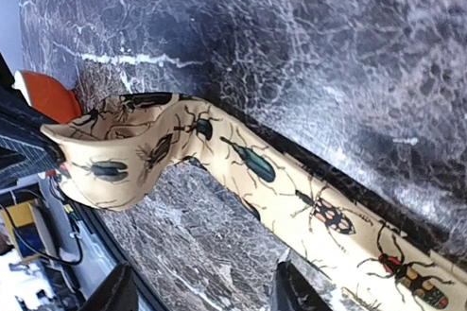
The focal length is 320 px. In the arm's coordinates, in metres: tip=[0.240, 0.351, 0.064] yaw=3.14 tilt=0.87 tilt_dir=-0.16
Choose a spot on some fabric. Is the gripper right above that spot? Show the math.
Fabric: pixel (118, 148)
Going straight down, the gripper lands at: (287, 222)
Gap right in the picture ≈ -0.045 m
Gap up in the picture ≈ 0.030 m
Picture right, in the arm's axes = (cos(yaw), sin(yaw)) = (cos(3.14), sin(3.14)) = (-1.000, 0.002)
Picture up, in the arm's axes = (-sin(yaw), cos(yaw)) = (-0.002, -1.000)
Move = gap right * picture right + gap up * picture up = -0.045 * (-1.000, 0.002) + 0.030 * (-0.002, -1.000) = (0.045, -0.030) m
Goal = tip + move = (0.240, 0.351) + (0.045, -0.030) = (0.285, 0.321) m
Length of the move = sqrt(0.045^2 + (-0.030)^2) = 0.054 m
Lined up (within 0.02 m)? 0.054 >= 0.02, so no
